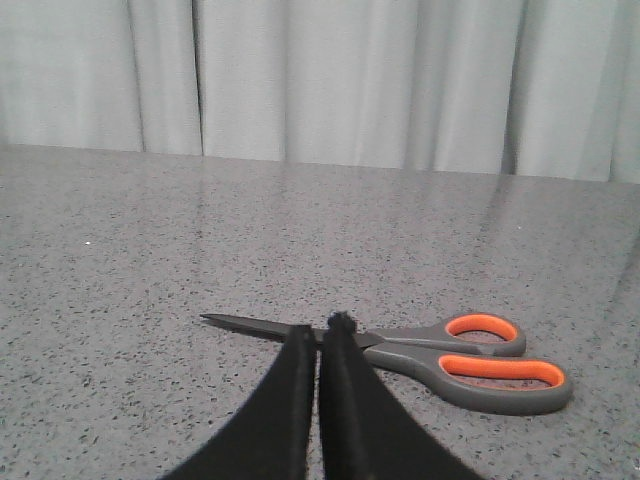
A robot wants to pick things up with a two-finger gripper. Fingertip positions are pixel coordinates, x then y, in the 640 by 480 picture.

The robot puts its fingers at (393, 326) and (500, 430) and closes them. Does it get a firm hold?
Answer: Yes

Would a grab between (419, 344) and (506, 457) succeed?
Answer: No

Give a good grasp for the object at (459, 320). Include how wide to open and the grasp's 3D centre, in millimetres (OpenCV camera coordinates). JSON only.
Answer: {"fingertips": [[423, 323], [515, 426]], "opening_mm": 85, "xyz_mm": [77, 80, 268]}

